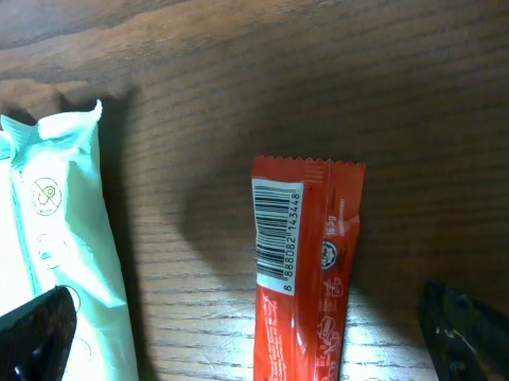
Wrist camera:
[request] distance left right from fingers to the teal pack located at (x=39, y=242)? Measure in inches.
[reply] left by 2.7 inches
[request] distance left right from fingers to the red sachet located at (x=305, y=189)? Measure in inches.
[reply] right by 0.7 inches
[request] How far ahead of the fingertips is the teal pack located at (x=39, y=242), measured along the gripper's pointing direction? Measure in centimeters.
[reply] 2.7 centimeters
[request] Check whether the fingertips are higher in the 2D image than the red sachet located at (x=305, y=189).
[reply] no
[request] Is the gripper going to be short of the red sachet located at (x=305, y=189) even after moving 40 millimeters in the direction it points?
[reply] no
